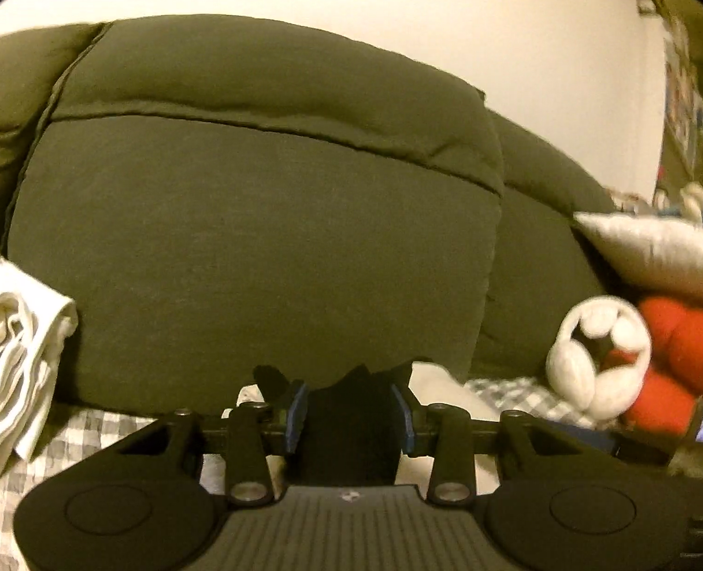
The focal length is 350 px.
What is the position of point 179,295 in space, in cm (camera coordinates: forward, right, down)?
(24.4, -13.3, 0.6)

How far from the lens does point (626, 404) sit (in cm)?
33.2

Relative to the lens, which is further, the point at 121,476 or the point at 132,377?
the point at 132,377

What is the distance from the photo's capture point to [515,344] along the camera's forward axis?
419 mm

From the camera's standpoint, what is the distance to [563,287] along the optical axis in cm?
44.7

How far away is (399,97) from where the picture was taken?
34.8 centimetres

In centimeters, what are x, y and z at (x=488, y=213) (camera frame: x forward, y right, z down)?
(38.4, 16.3, -8.8)

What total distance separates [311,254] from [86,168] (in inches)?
8.92

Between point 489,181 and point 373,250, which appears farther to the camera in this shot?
point 489,181

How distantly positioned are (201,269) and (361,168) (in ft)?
0.57

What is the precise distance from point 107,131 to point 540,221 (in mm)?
563

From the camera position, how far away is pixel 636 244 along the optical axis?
1.282ft

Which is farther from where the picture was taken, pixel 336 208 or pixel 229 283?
pixel 336 208

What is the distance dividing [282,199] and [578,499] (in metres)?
0.28

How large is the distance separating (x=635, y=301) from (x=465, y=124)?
0.42 metres

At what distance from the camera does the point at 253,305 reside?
10.47 inches

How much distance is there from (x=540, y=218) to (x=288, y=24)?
441mm

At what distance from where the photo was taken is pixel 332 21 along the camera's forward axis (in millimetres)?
479

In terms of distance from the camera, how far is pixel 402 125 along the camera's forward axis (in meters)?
0.35

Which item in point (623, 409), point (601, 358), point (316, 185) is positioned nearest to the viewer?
point (316, 185)

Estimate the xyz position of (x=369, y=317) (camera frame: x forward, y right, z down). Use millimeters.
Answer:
(304, 16, 28)

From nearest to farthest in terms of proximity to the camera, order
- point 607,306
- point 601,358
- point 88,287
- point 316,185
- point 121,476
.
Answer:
point 121,476, point 88,287, point 316,185, point 607,306, point 601,358

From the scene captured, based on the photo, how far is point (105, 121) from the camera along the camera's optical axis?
25.1 centimetres
